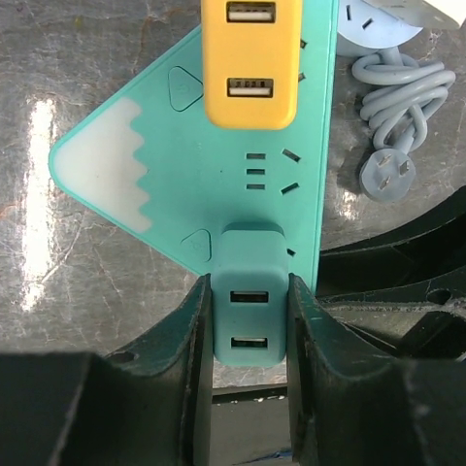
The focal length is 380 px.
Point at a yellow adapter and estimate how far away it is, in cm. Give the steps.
Pixel: (249, 38)
Edges: (203, 65), (298, 65)
Apparent size = 298 - 203 = 95 px
Real size ≈ 2.6 cm
Depth = focal length * real size / apparent size = 380 * 2.6 / 95 = 10.4 cm
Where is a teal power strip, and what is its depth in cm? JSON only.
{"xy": [172, 177], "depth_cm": 15.7}
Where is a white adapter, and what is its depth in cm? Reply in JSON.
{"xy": [450, 18], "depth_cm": 17.5}
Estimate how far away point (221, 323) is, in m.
0.131
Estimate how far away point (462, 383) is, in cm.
3.2
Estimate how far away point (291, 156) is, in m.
0.153
